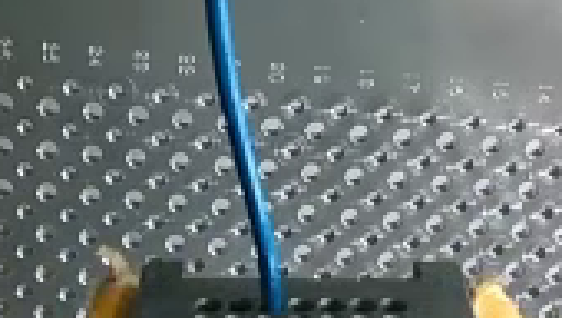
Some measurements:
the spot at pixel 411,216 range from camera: 45.9 cm
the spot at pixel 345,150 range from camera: 45.0 cm
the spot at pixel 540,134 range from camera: 44.8 cm
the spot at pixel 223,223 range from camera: 46.0 cm
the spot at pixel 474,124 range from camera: 44.9 cm
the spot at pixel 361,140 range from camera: 45.1 cm
